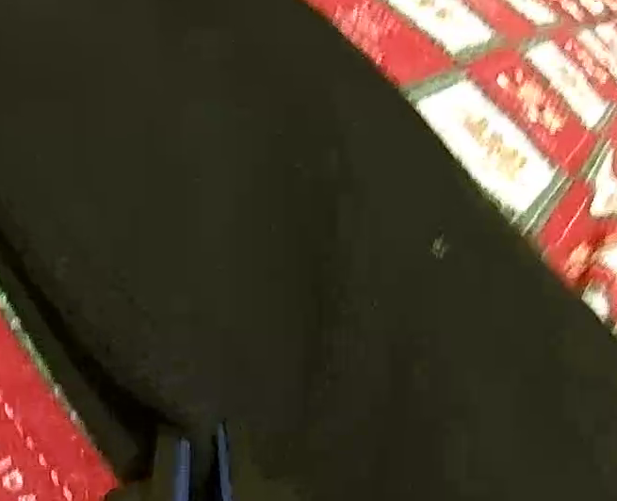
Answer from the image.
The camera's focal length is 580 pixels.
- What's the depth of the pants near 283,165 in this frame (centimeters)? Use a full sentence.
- The distance between the lens and the pants near 283,165 is 18.2 cm.
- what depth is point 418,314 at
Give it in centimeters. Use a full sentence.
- Looking through the camera, point 418,314 is about 17.0 cm away.
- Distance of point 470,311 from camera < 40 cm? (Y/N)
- Y
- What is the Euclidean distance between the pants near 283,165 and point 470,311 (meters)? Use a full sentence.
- The distance from the pants near 283,165 to point 470,311 is 0.075 m.
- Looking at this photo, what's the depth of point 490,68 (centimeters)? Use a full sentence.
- Point 490,68 sits 33.9 cm from the camera.
